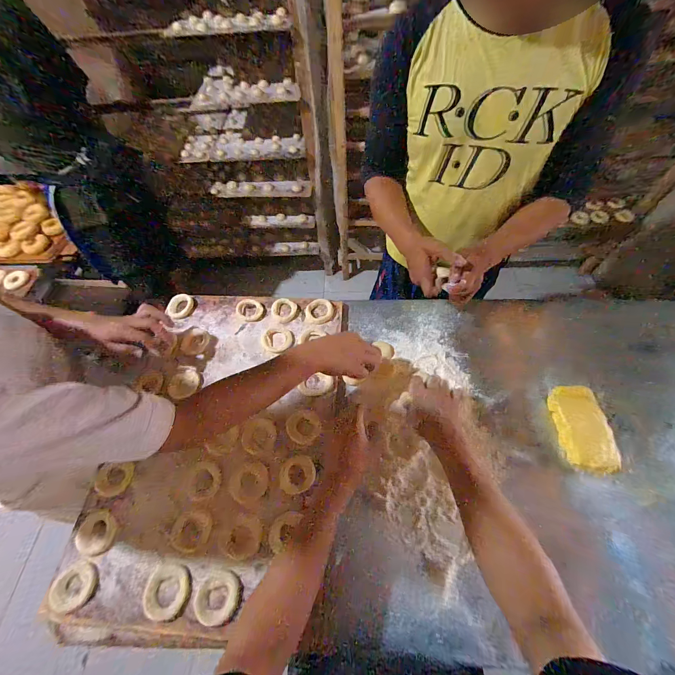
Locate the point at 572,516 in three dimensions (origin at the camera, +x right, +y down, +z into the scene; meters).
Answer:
(0.398, 0.303, 0.516)

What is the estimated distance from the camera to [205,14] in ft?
3.50

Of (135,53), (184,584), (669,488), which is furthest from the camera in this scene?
(135,53)

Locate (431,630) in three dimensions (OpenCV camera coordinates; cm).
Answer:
(13.5, 42.4, 44.1)

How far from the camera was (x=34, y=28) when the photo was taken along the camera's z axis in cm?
94.9

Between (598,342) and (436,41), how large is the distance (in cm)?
66.1

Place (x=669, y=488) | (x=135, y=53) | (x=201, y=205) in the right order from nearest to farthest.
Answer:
1. (x=669, y=488)
2. (x=135, y=53)
3. (x=201, y=205)

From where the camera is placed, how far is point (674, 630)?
0.43 metres

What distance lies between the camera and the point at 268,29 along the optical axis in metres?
1.05

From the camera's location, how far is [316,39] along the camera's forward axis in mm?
1025

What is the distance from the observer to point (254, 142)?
4.631ft

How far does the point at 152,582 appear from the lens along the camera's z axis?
472 millimetres

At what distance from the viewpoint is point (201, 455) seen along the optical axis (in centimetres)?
54.5

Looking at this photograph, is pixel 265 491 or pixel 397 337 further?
pixel 397 337

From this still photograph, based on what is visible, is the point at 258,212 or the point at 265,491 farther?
the point at 258,212

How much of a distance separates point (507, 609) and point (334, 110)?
146.8cm

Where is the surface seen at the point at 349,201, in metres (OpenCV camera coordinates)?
(0.066, -0.728, 1.628)

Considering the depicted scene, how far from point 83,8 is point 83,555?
157.9 cm

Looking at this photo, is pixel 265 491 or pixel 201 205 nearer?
pixel 265 491

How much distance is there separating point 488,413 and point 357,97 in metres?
1.22

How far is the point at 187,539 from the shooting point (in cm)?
49.6

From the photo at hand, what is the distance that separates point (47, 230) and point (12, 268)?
0.722ft

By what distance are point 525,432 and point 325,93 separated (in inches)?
51.04
